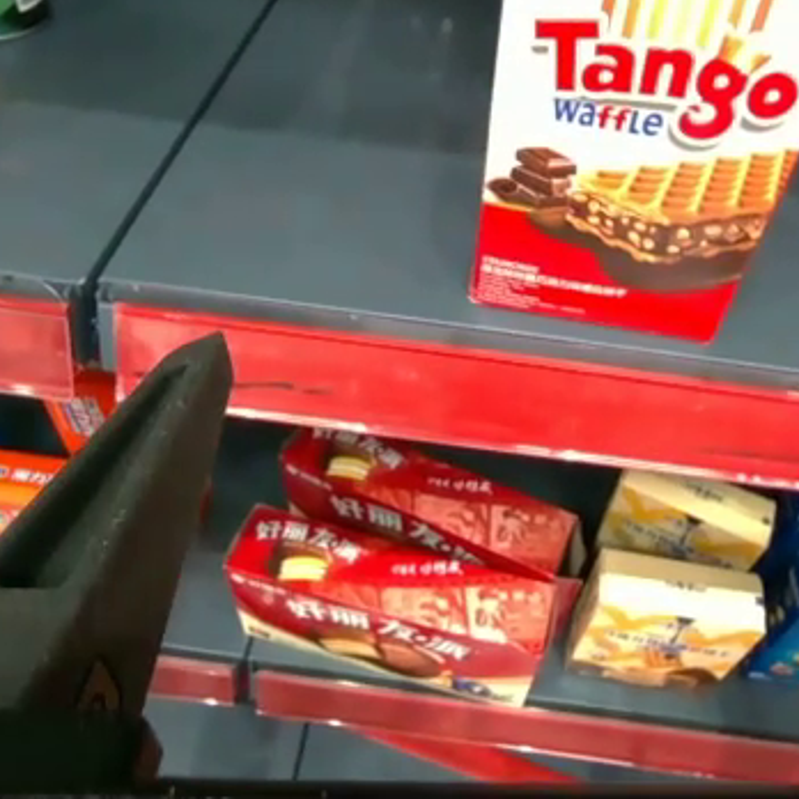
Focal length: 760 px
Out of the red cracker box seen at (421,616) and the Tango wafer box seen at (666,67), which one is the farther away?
the red cracker box

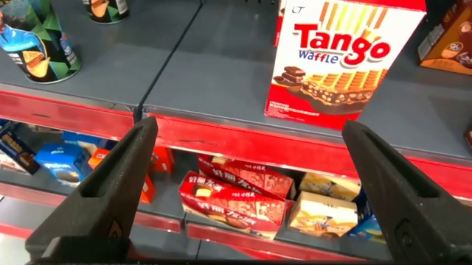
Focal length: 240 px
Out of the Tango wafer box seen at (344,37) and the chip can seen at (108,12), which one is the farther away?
the chip can

